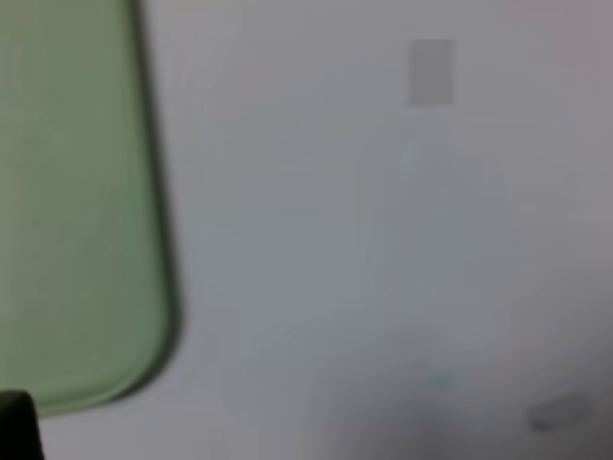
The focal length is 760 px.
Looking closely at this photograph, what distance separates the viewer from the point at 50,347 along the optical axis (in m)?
0.33

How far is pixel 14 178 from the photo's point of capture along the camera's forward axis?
0.34 metres

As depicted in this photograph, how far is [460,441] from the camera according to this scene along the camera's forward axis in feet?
1.12

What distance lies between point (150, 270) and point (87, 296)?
2.9 cm

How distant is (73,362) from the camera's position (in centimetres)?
33.0

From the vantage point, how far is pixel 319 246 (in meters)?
0.34

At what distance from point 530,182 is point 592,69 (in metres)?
0.06

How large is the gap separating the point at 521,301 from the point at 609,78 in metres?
0.11

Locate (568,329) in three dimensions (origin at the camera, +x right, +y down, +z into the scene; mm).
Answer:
(121, 46, 349)

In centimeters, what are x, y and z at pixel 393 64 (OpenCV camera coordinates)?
(4.0, -7.6, 35.2)

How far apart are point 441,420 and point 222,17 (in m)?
0.21

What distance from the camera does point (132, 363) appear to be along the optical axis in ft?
1.09

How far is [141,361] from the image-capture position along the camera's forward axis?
0.33 meters

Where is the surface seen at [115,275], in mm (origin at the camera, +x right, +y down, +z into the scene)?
(-83, 20, 335)

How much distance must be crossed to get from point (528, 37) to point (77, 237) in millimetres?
222

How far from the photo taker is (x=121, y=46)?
34.4 centimetres

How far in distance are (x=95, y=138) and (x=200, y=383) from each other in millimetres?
117

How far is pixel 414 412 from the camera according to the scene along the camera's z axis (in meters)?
0.34
